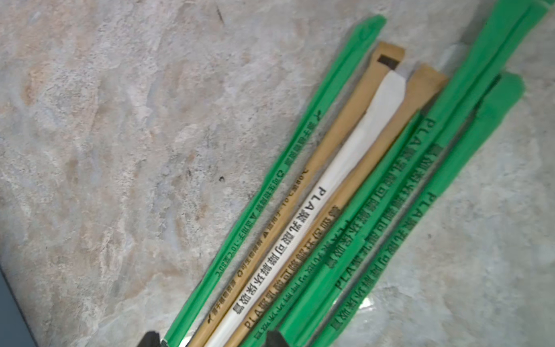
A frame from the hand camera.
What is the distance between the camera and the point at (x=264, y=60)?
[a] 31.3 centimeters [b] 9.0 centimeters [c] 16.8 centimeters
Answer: [c] 16.8 centimeters
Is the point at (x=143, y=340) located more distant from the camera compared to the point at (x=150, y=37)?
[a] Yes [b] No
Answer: [b] No
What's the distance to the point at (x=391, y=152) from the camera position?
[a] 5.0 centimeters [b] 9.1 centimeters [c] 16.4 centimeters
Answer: [c] 16.4 centimeters
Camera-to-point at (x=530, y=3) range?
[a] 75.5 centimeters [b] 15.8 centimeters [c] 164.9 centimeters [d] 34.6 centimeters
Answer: [b] 15.8 centimeters
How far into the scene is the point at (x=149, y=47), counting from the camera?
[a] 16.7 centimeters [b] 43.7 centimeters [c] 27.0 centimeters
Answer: [a] 16.7 centimeters
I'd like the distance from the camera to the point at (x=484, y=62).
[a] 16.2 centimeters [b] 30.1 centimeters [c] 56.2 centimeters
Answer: [a] 16.2 centimeters
